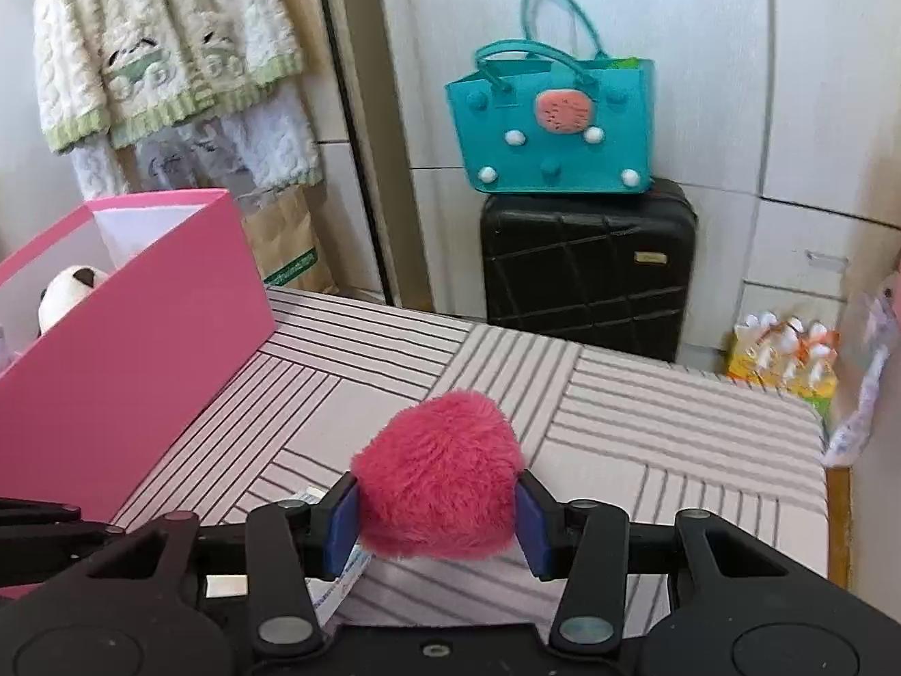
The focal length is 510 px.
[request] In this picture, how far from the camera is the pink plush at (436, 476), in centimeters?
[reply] 14 cm
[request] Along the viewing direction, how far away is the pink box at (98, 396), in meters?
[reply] 0.22 m
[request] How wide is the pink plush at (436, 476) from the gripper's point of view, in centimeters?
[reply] 5 cm
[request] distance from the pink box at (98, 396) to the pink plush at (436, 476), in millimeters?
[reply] 194 mm
